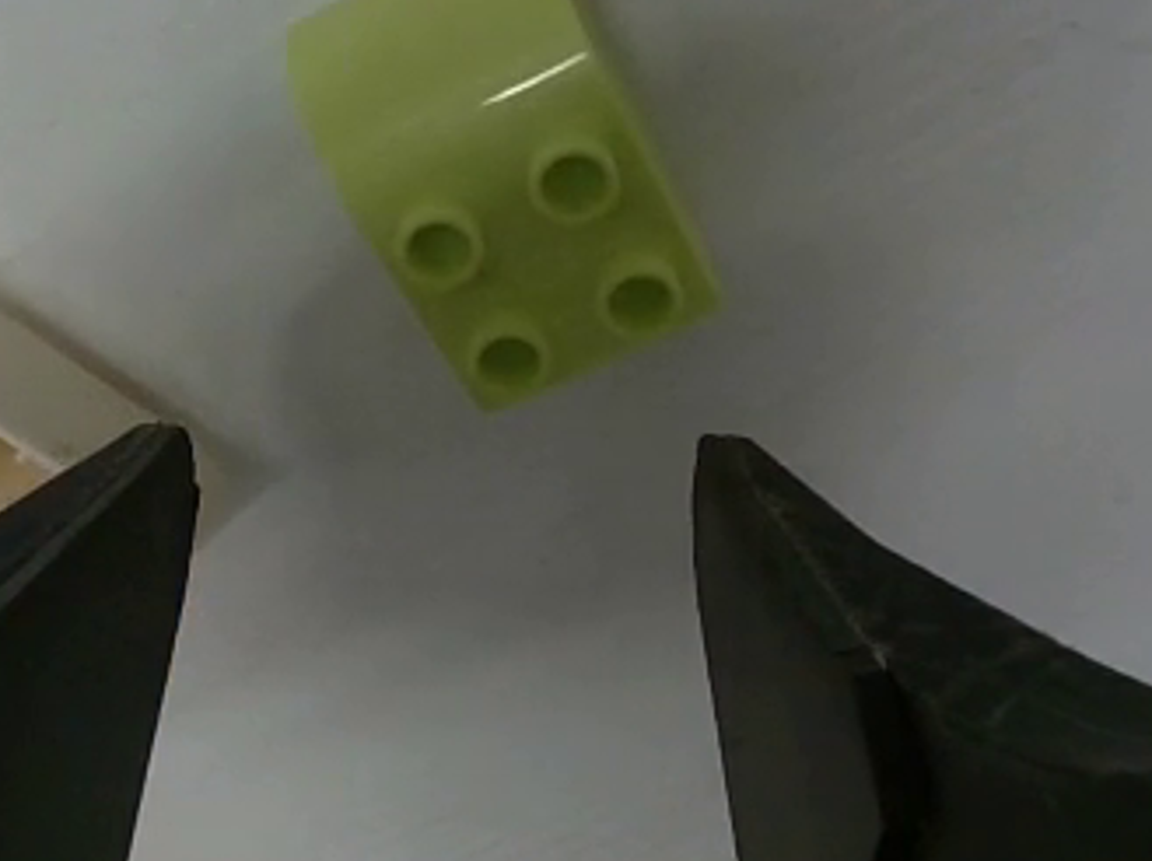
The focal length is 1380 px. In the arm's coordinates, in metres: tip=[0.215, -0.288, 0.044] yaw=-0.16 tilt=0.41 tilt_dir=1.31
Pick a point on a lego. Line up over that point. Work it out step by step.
Lego: pixel (477, 131)
Spot straight below the gripper: (435, 327)
Error right in the image: about 0.005 m
Error up in the image: about 0.034 m
Image right, in the arm's axes = (cos(yaw), sin(yaw)) = (cos(-0.16), sin(-0.16)) = (0.987, -0.159)
Image up, in the arm's axes = (-sin(yaw), cos(yaw)) = (0.159, 0.987)
Move = error right * image right + error up * image up = 0.005 * (0.987, -0.159) + 0.034 * (0.159, 0.987) = (0.010, 0.033) m
Target = tip + move = (0.215, -0.288) + (0.010, 0.033) = (0.225, -0.255) m
Length of the move = sqrt(0.010^2 + 0.033^2) = 0.034 m
Already lined up (within 0.02 m)? 0.034 >= 0.02, so no
